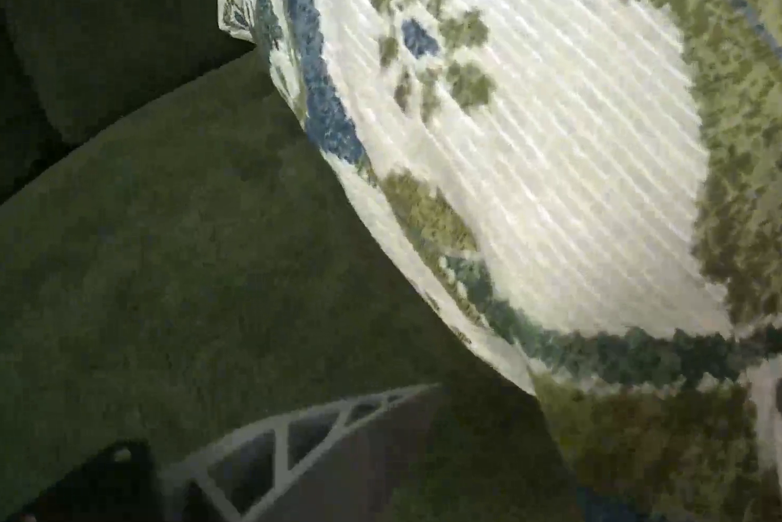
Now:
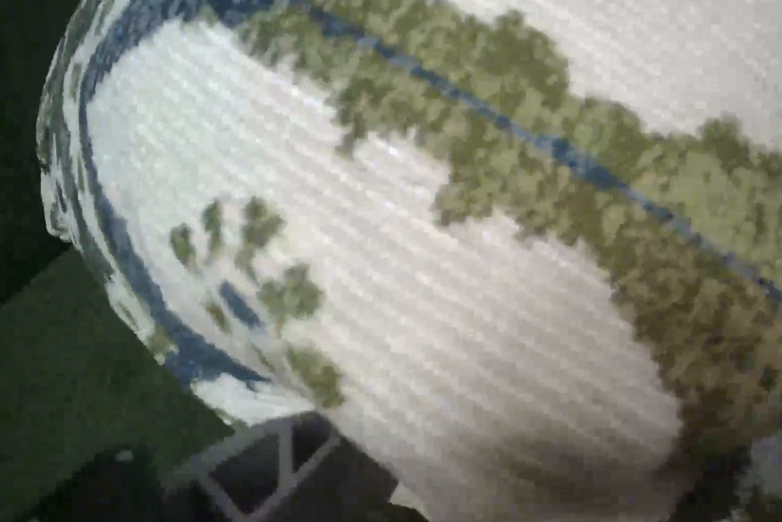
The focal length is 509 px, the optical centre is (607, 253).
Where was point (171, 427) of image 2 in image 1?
[297, 209]
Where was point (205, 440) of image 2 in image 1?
[329, 223]
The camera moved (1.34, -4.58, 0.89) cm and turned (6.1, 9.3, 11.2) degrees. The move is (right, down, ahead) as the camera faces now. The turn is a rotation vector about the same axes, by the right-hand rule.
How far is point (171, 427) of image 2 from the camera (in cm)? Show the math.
In image 1: (297, 209)
Lens distortion: too large to triangulate
Depth ≈ 21.4 cm
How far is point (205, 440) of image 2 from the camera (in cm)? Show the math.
In image 1: (329, 223)
Lens distortion: too large to triangulate
Depth ≈ 20.8 cm
